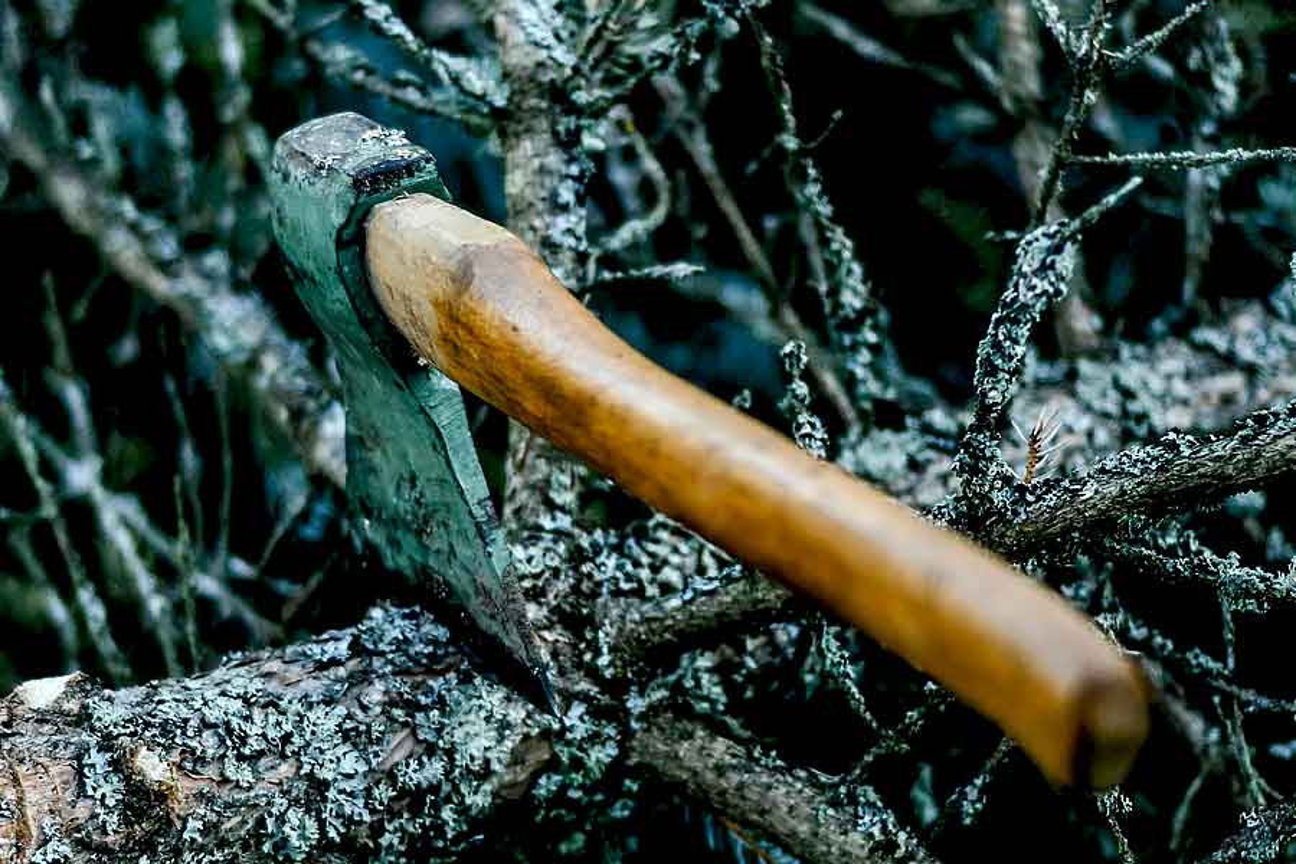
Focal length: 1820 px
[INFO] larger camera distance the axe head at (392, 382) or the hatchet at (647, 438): the axe head
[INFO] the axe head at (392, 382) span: 6.4 inches
